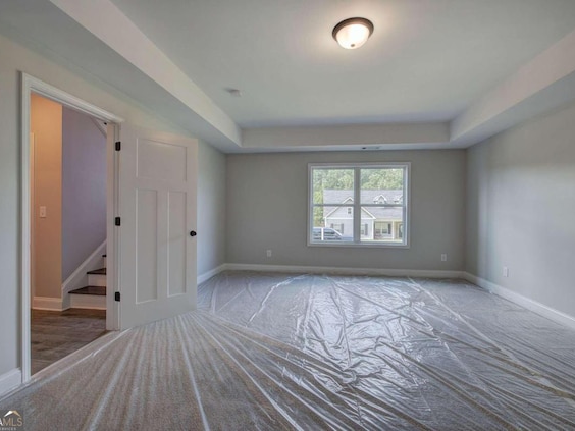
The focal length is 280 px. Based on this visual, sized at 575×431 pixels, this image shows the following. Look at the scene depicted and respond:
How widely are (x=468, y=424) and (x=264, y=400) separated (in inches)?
45.5

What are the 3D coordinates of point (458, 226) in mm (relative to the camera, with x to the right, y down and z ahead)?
(3047, 205, 5023)

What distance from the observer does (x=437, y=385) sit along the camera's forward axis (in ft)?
6.21

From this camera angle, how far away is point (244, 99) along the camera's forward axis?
361 cm

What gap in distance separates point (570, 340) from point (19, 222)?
4591 mm

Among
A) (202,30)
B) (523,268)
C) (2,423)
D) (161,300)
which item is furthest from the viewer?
(523,268)

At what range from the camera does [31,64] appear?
1927 millimetres

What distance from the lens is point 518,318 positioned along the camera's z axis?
10.3 ft

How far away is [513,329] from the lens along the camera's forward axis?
9.30ft

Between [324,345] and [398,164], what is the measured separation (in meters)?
3.81

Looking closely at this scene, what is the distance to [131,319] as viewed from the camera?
2806 millimetres

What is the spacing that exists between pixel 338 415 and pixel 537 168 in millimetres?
3617

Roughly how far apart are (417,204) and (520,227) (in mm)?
1643

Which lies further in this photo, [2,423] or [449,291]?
[449,291]

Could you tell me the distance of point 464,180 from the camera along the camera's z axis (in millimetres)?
4989

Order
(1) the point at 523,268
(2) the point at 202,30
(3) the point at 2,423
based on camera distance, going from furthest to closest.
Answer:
(1) the point at 523,268
(2) the point at 202,30
(3) the point at 2,423

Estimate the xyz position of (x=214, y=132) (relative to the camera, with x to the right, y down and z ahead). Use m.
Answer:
(-1.07, -1.20, 4.10)

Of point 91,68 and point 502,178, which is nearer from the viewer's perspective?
point 91,68

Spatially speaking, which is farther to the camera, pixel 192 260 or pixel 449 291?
pixel 449 291

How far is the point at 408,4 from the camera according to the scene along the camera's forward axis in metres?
1.93

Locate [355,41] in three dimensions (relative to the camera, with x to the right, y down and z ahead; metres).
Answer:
(0.52, -1.35, 2.18)

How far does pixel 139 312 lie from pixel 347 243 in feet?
12.0

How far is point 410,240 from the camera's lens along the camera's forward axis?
514 cm
